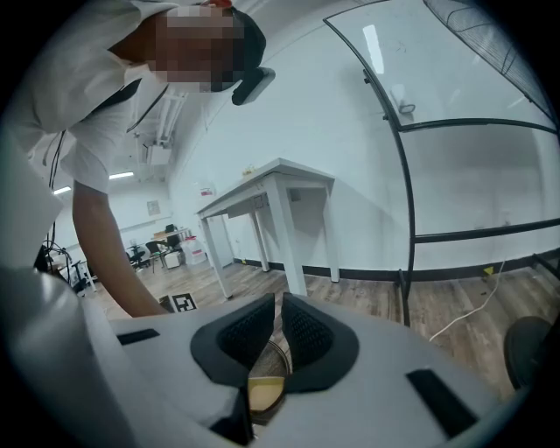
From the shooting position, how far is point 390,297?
1.932ft

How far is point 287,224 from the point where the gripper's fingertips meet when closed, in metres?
0.340

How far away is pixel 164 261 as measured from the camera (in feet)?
7.867

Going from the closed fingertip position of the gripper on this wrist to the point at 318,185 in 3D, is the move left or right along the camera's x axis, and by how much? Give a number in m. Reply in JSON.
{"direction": "right", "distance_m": 0.216}

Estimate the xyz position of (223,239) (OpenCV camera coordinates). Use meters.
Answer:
(-0.861, 0.204, 1.848)

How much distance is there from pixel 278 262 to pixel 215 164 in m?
1.571

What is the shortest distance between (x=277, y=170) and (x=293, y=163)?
0.062m

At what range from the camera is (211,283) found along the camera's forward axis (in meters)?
1.373

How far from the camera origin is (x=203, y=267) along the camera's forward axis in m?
2.006

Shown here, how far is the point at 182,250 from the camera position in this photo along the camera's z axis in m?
2.702

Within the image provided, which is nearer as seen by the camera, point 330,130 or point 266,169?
point 266,169

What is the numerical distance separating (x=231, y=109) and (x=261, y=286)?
6.603ft

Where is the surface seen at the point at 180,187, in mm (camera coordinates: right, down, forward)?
(-2770, -1041, 3013)

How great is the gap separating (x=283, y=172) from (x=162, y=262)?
11.814 ft

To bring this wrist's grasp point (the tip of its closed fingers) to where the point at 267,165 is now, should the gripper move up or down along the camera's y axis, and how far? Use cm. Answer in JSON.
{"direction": "up", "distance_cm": 23.9}

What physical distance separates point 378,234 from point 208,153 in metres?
2.331

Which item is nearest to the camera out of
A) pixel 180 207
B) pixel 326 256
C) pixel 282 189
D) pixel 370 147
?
pixel 282 189

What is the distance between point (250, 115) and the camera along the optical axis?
109.0 cm

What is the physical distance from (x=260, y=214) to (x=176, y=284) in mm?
1542

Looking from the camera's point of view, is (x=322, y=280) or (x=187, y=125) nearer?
(x=322, y=280)

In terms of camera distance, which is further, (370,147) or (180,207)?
(180,207)

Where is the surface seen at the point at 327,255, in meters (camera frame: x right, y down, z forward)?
(0.361, 0.239, 0.986)

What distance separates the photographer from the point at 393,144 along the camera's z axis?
54.8 centimetres

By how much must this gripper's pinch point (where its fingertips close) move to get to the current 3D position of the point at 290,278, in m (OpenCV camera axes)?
(0.039, 0.149, 0.371)

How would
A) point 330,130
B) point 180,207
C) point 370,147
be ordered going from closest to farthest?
point 370,147 < point 330,130 < point 180,207

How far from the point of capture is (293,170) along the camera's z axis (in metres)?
0.454

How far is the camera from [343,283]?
87.5cm
